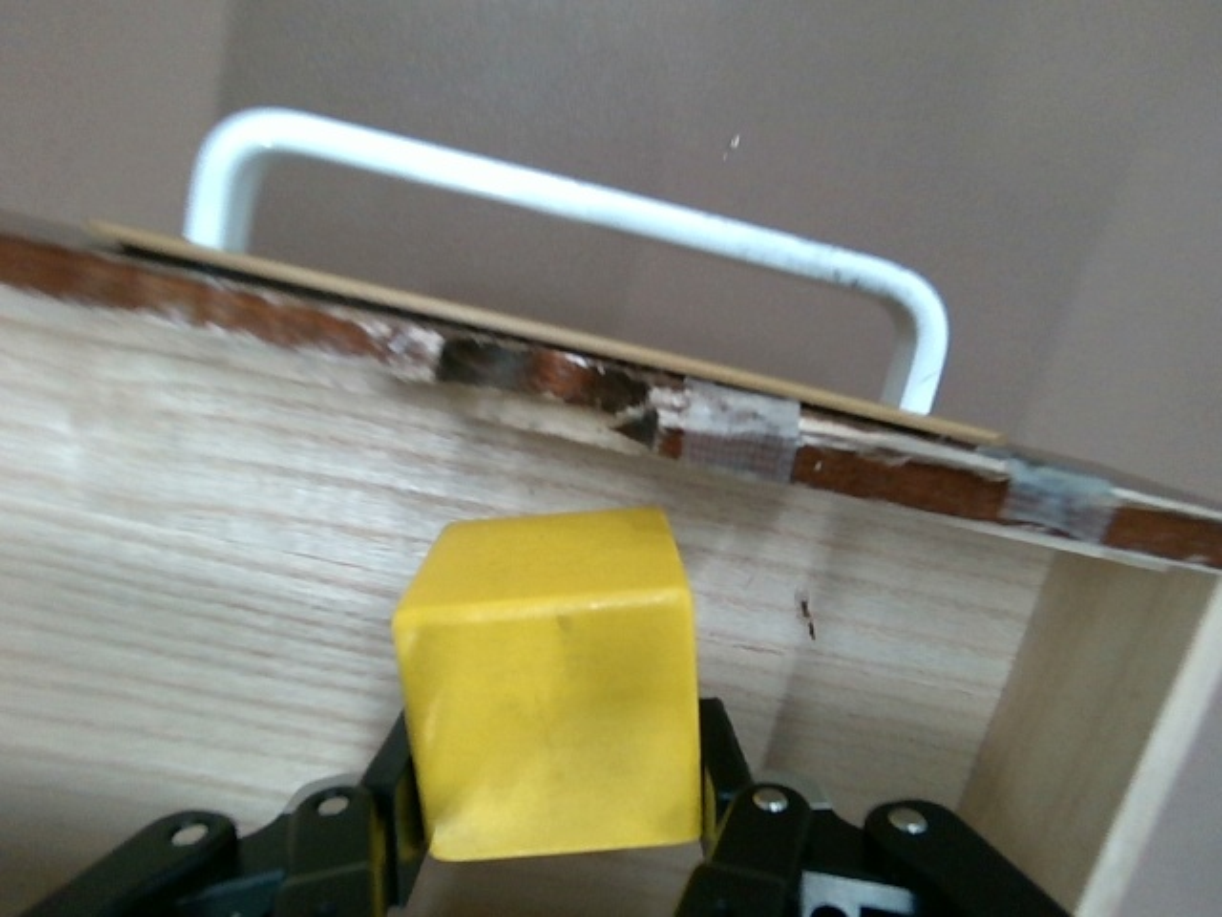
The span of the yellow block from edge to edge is 0.05 m.
